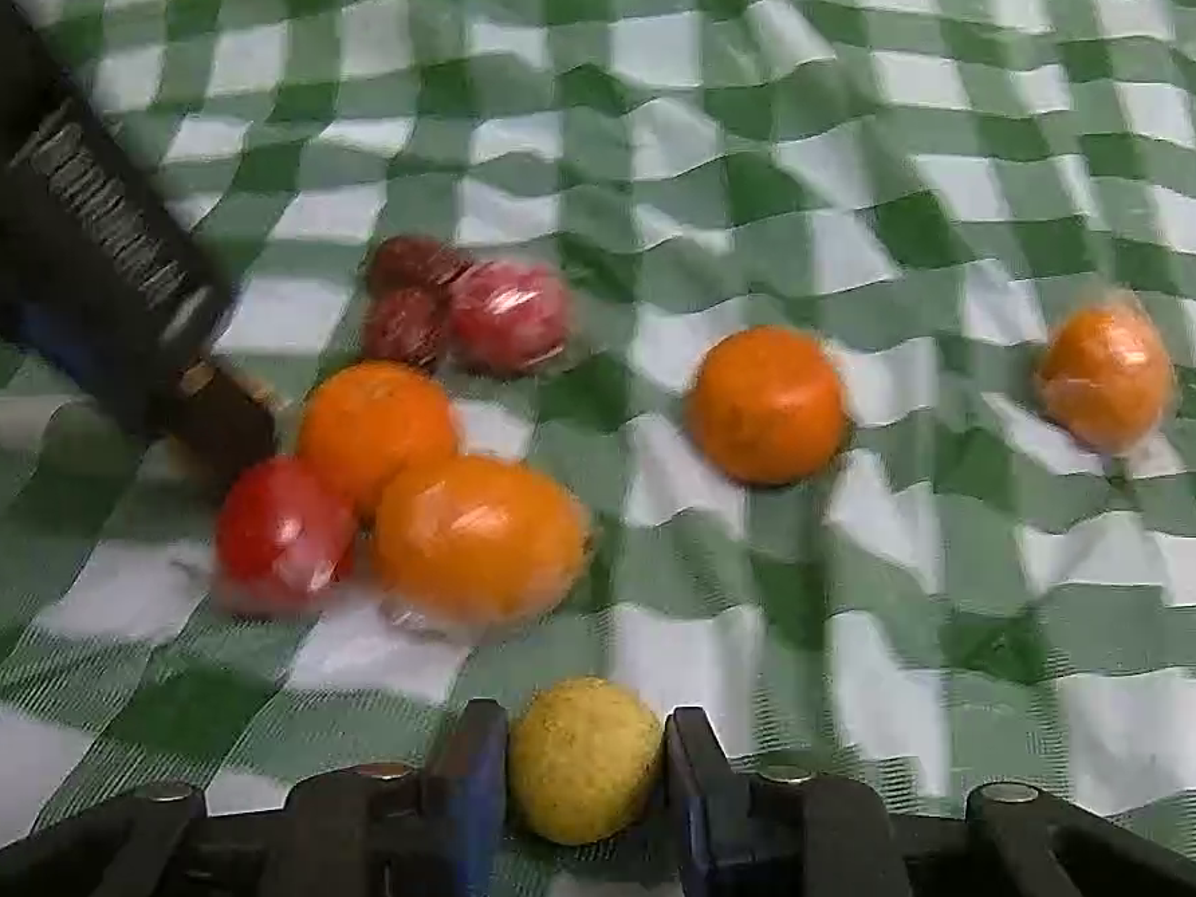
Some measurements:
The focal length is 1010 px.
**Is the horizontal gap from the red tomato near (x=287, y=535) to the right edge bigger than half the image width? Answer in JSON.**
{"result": "yes"}

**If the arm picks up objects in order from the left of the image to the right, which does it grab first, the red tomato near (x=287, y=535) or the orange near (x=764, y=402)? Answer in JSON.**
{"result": "the red tomato"}

